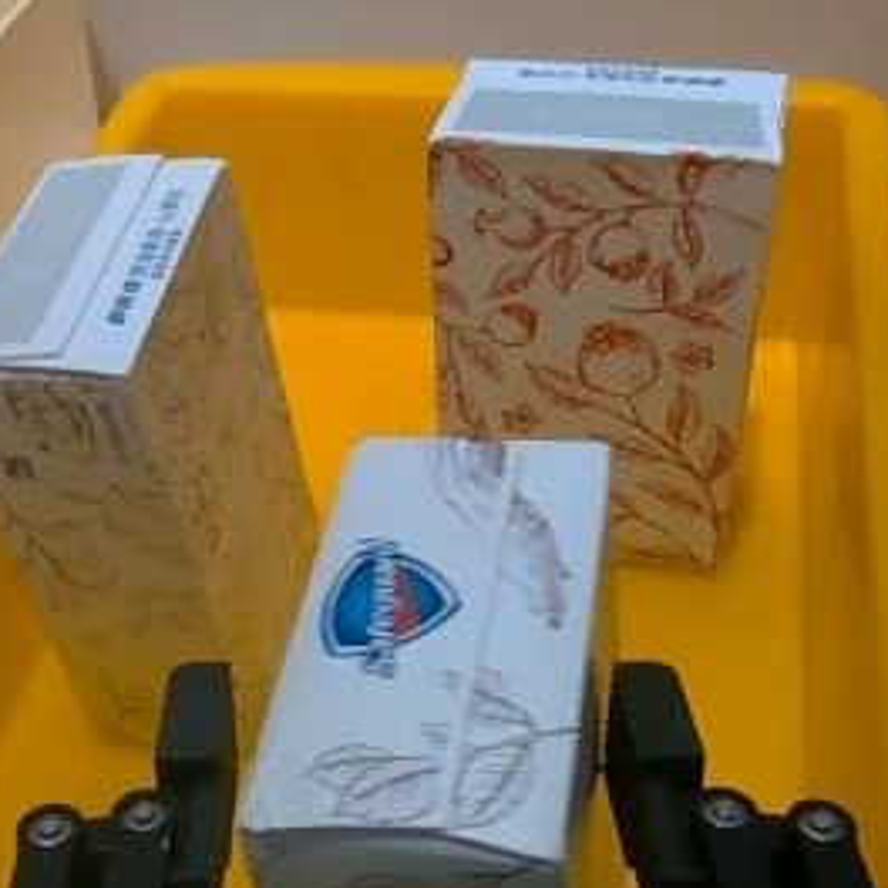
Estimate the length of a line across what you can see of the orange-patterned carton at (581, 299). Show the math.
Real size ≈ 6.0 cm
Endpoints: (433, 277), (756, 325)
Size in the image = sqrt((756 - 433)^2 + (325 - 277)^2) = 327 px
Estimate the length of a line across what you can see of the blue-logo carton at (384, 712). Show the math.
Real size ≈ 3.7 cm
Endpoints: (269, 707), (595, 723)
Size in the image = sqrt((595 - 269)^2 + (723 - 707)^2) = 326 px
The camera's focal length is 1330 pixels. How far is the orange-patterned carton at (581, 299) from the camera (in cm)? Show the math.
Distance = focal length * real size / size in the image = 1330 * 6.0 / 327 = 24.4 cm
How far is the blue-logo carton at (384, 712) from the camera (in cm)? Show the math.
Distance = focal length * real size / size in the image = 1330 * 3.7 / 326 = 15.1 cm
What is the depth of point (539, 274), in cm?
24.6
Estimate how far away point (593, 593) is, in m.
0.16
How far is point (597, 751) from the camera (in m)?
0.16
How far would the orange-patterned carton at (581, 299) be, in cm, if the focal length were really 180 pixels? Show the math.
Distance = focal length * real size / size in the image = 180 * 6.0 / 327 = 3.3 cm
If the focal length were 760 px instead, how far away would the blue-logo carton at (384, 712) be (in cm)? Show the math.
Distance = focal length * real size / size in the image = 760 * 3.7 / 326 = 8.6 cm
